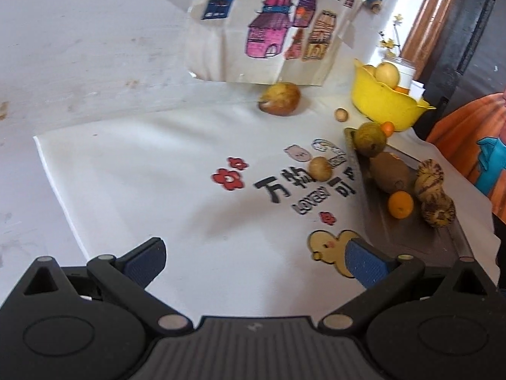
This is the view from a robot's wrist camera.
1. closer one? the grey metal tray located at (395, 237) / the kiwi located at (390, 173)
The grey metal tray, I think.
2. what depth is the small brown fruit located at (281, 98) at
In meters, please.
I'd say 0.403 m.
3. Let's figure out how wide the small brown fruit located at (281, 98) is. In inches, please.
I'd say 2.5 in.
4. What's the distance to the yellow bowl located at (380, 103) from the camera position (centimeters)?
53.9 cm, roughly.
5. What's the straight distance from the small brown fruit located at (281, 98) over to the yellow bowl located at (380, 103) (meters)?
About 0.265 m.
